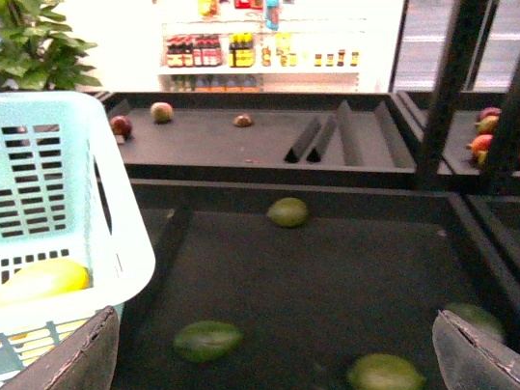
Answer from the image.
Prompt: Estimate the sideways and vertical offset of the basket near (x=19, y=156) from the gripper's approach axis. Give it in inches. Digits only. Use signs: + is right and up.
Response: -9.9, -2.4

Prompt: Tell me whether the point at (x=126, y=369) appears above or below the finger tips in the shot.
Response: below

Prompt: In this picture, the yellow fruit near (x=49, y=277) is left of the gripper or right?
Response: left

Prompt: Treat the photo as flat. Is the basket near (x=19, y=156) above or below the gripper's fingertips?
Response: above

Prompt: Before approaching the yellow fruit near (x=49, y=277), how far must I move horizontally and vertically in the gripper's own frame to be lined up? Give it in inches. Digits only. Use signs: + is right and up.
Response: -7.6, -5.7

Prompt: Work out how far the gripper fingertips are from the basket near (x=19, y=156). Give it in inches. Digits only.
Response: 16.2

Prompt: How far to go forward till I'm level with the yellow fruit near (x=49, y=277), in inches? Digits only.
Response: 8.6

